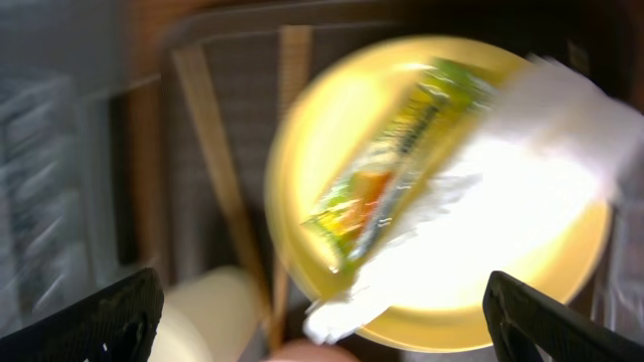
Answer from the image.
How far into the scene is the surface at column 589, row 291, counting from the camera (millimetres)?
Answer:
185 millimetres, roughly.
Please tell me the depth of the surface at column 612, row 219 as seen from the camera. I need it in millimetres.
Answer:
About 177 millimetres from the camera.
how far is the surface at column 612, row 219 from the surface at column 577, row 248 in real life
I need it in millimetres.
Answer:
Around 27 millimetres, point to point.
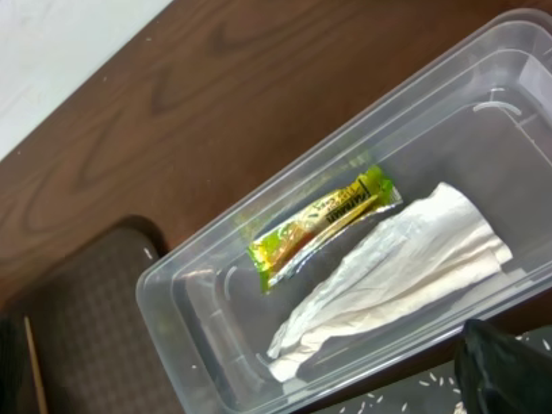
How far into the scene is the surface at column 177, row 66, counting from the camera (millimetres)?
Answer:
451 millimetres, roughly.
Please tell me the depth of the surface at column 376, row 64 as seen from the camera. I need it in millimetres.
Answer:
About 374 millimetres from the camera.
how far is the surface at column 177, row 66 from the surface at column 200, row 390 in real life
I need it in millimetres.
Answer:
Around 315 millimetres, point to point.
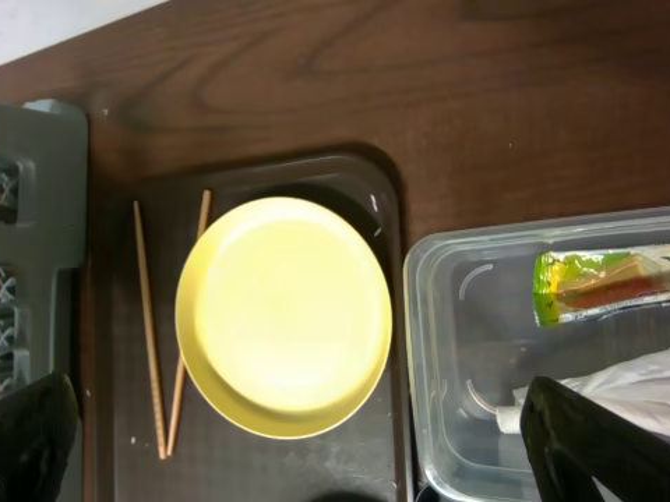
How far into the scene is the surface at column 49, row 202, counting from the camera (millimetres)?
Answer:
416 millimetres, roughly.
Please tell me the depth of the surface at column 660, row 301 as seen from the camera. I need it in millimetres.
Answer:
About 272 millimetres from the camera.
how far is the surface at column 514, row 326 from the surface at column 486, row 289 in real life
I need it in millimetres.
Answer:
Around 30 millimetres, point to point.
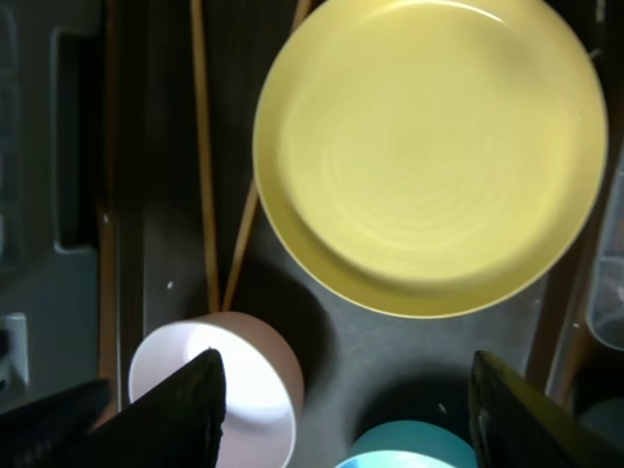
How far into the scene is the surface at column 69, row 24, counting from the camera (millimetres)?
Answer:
283 millimetres, roughly.
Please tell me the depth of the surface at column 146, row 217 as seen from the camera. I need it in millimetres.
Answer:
About 315 millimetres from the camera.
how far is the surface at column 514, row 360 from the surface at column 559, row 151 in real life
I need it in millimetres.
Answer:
Around 124 millimetres, point to point.
